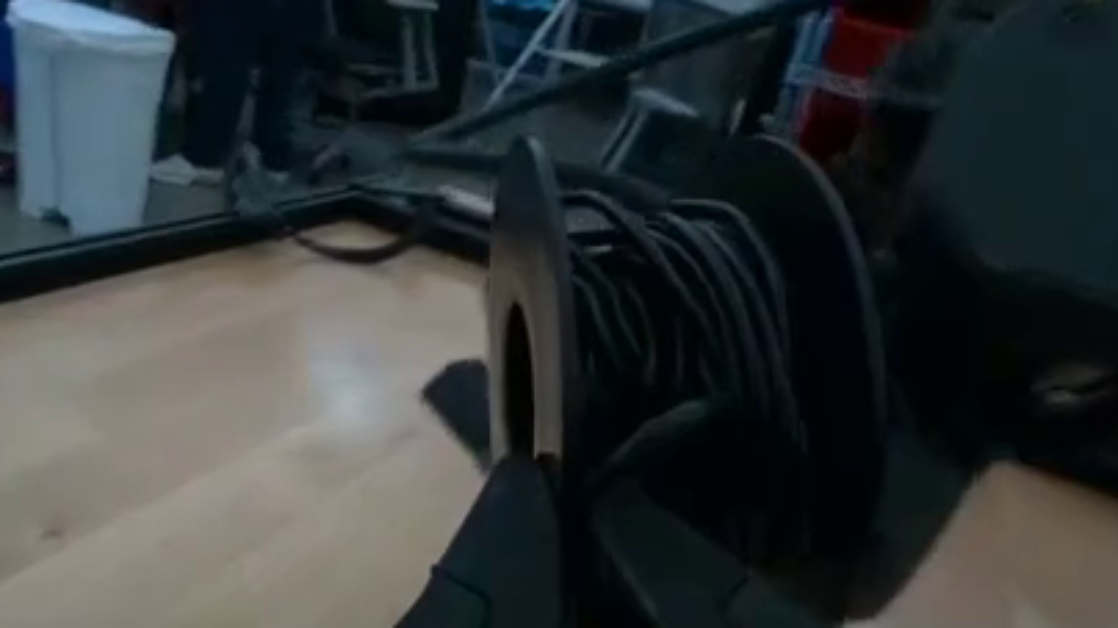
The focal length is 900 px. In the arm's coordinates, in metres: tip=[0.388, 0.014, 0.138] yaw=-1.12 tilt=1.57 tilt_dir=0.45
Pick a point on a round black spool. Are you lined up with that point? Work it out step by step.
Round black spool: pixel (671, 372)
Spot straight below the gripper: (579, 508)
Offset right in the picture: about 0.007 m
Offset up in the picture: about 0.011 m
Picture right, in the arm's axes = (cos(yaw), sin(yaw)) = (cos(-1.12), sin(-1.12)) = (0.436, -0.900)
Picture up, in the arm's axes = (-sin(yaw), cos(yaw)) = (0.900, 0.436)
Move = offset right * picture right + offset up * picture up = 0.007 * (0.436, -0.900) + 0.011 * (0.900, 0.436) = (0.013, -0.002) m
Goal = tip + move = (0.388, 0.014) + (0.013, -0.002) = (0.401, 0.012) m
Length of the move = sqrt(0.013^2 + (-0.002)^2) = 0.013 m
Lined up (within 0.02 m)? 0.013 < 0.02, so yes
